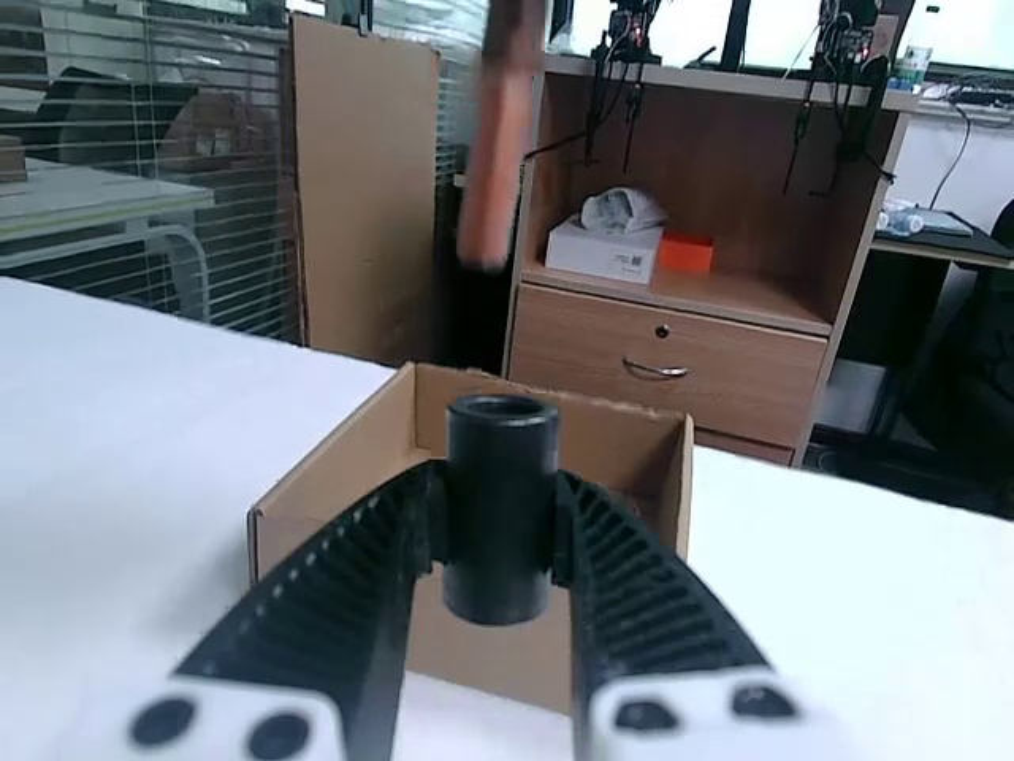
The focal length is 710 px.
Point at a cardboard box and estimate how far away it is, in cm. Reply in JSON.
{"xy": [327, 485], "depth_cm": 28.1}
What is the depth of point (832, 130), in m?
1.002
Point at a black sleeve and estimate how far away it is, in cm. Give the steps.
Location: (499, 512)
Opposite edges: (496, 626), (504, 396)
Size in pixels = √((504 − 496)² + (626 − 396)²) = 230 px
True size ≈ 3.9 cm
Depth = focal length × true size ÷ size in pixels = 710 × 3.9 ÷ 230 = 12.0 cm
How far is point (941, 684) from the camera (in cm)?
26.0
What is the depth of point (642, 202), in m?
1.064
